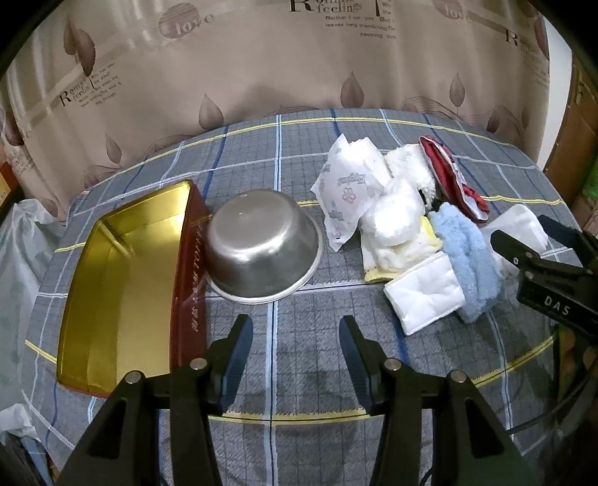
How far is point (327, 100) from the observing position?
37.5cm

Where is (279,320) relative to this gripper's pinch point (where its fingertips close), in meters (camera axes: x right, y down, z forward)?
(-0.013, 0.018, 0.054)

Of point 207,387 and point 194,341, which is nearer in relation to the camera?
point 207,387

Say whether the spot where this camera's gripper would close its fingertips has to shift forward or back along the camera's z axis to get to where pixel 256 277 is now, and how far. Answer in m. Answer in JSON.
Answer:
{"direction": "forward", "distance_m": 0.059}

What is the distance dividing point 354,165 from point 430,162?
0.090 meters

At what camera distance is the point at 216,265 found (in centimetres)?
19.4

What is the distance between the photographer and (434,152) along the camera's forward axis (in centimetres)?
18.5

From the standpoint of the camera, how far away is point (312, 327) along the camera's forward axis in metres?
0.177

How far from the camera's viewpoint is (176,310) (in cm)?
14.5

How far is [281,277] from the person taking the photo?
0.194 metres

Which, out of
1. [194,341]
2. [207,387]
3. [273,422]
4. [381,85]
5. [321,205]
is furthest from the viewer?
[381,85]

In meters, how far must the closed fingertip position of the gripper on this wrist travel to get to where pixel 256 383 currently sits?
0.073

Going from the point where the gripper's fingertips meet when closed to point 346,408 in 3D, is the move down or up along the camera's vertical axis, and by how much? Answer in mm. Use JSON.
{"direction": "down", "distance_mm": 74}

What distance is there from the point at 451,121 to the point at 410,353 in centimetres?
52.0

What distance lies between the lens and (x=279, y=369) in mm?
160

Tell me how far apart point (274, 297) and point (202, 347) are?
7.6 cm

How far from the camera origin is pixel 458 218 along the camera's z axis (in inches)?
6.99

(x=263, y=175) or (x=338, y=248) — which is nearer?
(x=338, y=248)

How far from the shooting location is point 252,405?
145mm

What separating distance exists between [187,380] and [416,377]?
8.1 centimetres

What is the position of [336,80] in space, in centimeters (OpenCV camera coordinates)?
(8.0, -33.7, 33.7)

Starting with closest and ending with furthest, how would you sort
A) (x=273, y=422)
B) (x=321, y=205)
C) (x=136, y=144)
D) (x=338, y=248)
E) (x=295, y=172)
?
(x=273, y=422) → (x=338, y=248) → (x=321, y=205) → (x=295, y=172) → (x=136, y=144)

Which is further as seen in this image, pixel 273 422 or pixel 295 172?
pixel 295 172

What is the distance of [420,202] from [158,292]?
0.271 meters

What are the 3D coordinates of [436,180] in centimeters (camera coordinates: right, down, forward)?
(14.6, -8.0, 19.4)

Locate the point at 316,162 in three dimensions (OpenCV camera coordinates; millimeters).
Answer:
(31, -137, 309)

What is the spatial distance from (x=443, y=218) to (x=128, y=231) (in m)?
0.395
